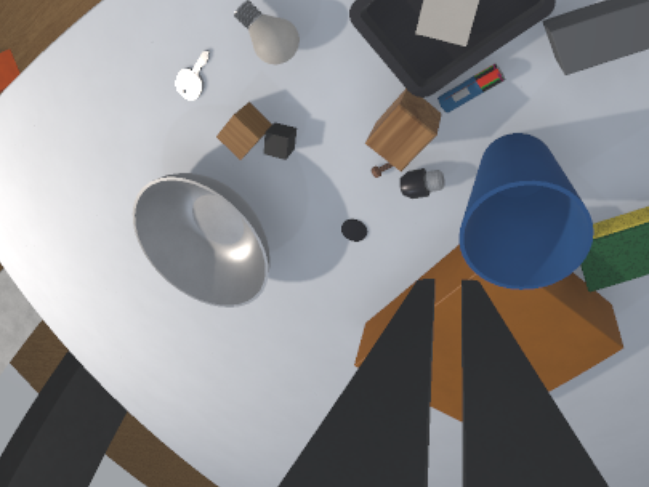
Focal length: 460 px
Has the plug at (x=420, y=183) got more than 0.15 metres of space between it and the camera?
Yes.

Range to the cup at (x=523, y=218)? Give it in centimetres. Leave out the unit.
32.7

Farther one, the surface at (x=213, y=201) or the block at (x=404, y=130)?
surface at (x=213, y=201)

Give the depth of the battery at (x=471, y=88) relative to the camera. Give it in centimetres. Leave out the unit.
29.5

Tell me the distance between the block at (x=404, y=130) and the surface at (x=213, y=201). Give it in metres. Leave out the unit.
0.221

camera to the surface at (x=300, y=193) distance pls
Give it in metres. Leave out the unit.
0.412

